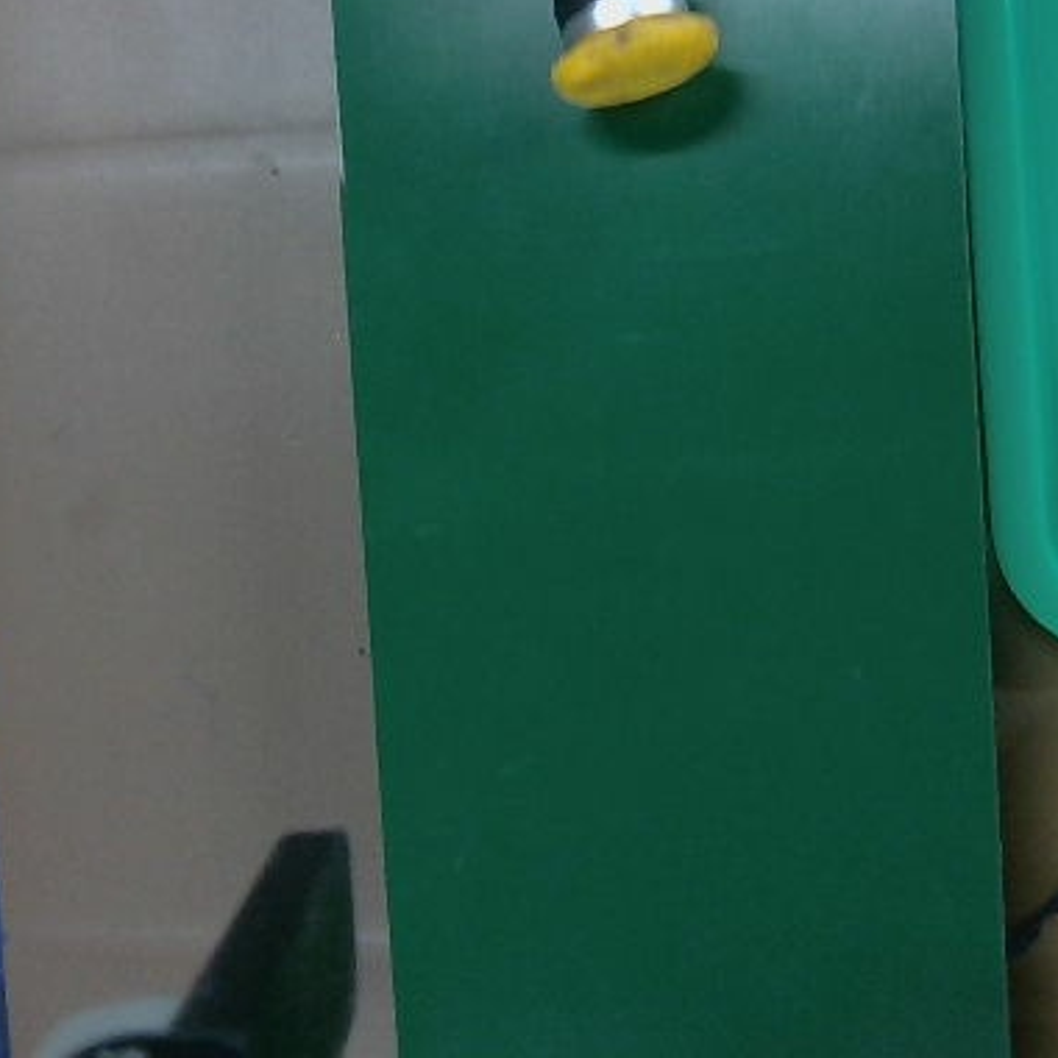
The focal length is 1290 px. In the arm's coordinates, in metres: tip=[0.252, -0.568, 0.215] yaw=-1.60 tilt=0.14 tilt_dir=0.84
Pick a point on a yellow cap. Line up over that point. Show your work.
Yellow cap: at (627, 62)
Going straight down, the gripper lands at: (763, 636)
Gap right in the picture ~ -0.027 m
Gap up in the picture ~ 0.130 m
Picture right, in the arm's axes = (cos(yaw), sin(yaw)) = (cos(-1.60), sin(-1.60)) = (-0.029, -1.000)
Picture up, in the arm's axes = (-sin(yaw), cos(yaw)) = (1.000, -0.029)
Move = gap right * picture right + gap up * picture up = -0.027 * (-0.029, -1.000) + 0.130 * (1.000, -0.029) = (0.131, 0.023) m
Target = tip + move = (0.252, -0.568) + (0.131, 0.023) = (0.383, -0.545) m
Distance to move = sqrt(0.131**2 + 0.023**2) = 0.133 m
Already lined up (within 0.02 m)? 0.133 >= 0.02, so no
